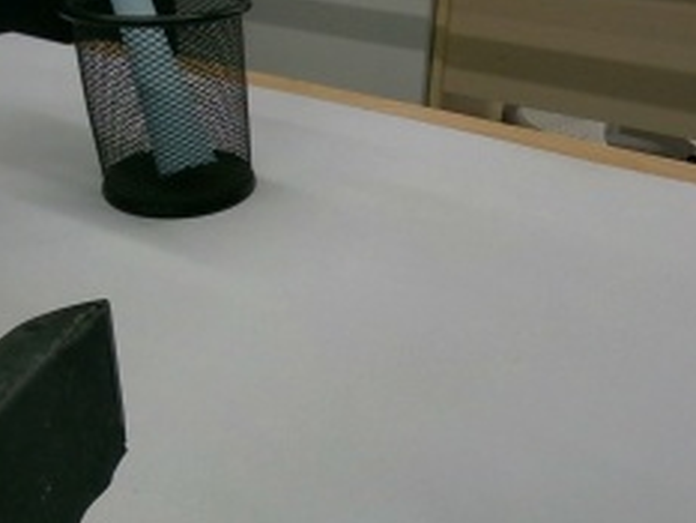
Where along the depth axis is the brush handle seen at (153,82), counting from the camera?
301 millimeters.
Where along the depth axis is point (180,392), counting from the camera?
224 millimeters.
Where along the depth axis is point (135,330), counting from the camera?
254 millimeters.
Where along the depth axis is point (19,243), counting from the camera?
308 millimeters.
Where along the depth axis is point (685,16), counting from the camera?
1237 millimeters.
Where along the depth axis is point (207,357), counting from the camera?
241 millimeters.
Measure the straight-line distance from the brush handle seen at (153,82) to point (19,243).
99 millimeters.
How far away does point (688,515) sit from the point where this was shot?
185 millimeters.
